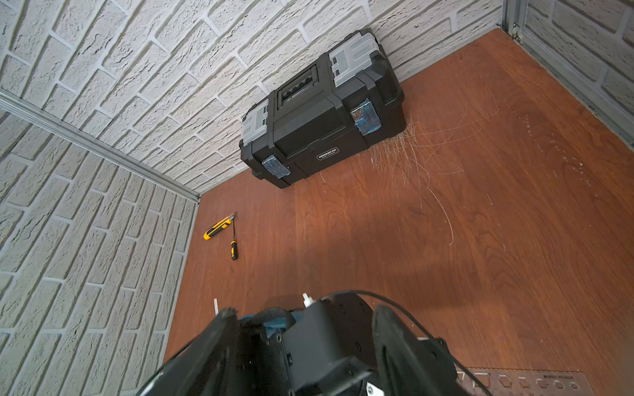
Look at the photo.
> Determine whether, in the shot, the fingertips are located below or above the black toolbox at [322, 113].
below
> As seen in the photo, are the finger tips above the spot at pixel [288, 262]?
no
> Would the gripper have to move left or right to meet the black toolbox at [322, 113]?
right
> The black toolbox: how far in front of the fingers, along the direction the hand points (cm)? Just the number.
43.0
